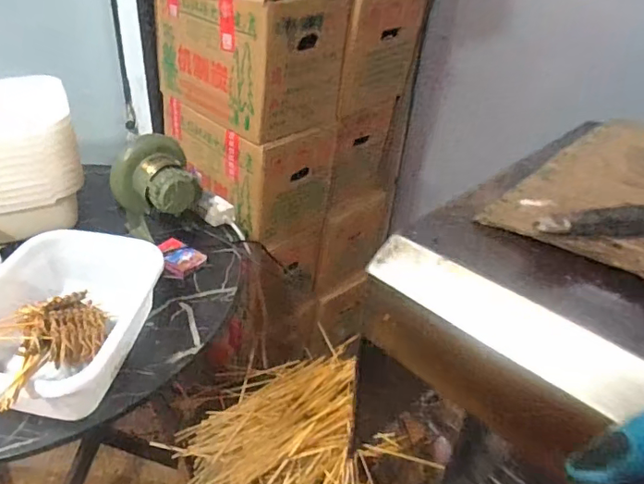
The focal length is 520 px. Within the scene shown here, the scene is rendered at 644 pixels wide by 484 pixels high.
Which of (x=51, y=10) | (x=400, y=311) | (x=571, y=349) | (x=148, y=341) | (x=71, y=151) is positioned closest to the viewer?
(x=571, y=349)

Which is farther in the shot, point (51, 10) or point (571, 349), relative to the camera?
point (51, 10)

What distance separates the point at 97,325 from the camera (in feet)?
2.177

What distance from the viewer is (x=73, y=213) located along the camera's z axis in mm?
945

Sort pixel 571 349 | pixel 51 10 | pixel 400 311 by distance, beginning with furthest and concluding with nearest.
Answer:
pixel 51 10 → pixel 400 311 → pixel 571 349

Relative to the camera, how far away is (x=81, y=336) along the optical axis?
63.4 centimetres

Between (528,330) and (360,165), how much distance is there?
104.4 centimetres

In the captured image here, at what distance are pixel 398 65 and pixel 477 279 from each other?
3.160 feet

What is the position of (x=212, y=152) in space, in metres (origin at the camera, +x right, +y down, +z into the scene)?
(-0.260, -0.210, 1.204)

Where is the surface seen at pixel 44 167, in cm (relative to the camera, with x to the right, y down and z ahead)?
(-47.8, -13.0, 83.6)

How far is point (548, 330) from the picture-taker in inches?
15.66

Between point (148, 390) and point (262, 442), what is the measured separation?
1.262ft

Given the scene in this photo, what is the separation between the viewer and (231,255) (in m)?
0.911

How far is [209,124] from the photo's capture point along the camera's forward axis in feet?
3.862

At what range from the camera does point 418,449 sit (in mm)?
1100

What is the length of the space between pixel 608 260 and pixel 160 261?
1.784 ft

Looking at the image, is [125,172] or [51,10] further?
[51,10]

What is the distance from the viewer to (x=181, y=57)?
115.0cm

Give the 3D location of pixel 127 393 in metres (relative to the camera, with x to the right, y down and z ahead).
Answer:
(-0.265, 0.208, 0.677)

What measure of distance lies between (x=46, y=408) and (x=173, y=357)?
197mm

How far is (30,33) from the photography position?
1.510 meters

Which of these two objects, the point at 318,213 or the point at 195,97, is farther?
the point at 318,213

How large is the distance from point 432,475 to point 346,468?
0.183m
